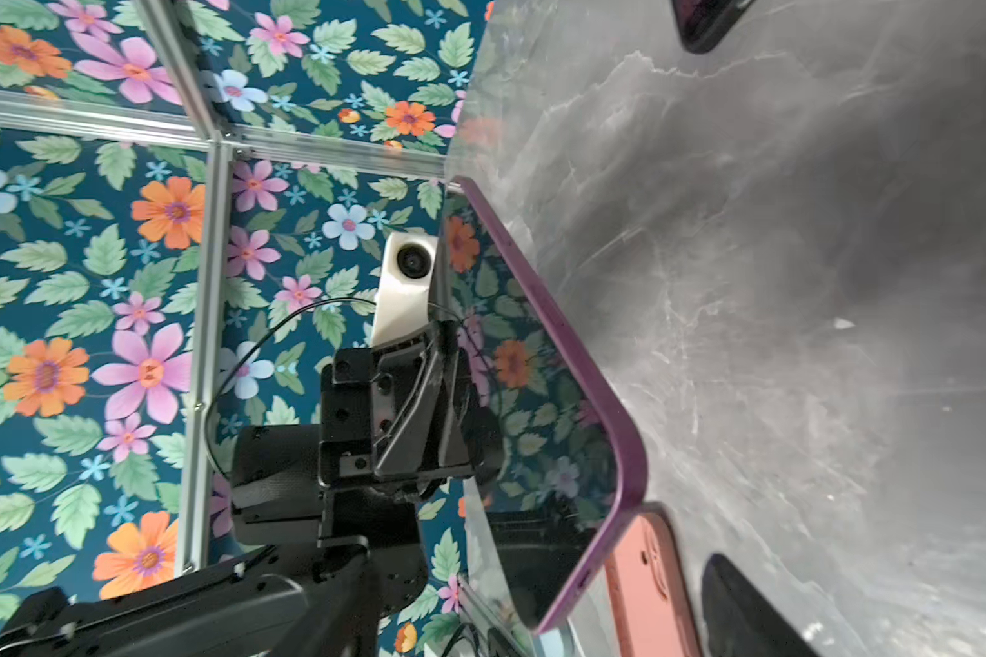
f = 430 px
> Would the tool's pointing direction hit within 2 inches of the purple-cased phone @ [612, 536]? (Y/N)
Y.
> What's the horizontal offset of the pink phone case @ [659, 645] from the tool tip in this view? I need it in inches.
Relative to the jaws, the side-to-side position of the pink phone case @ [659, 645] is 0.9 inches to the right.
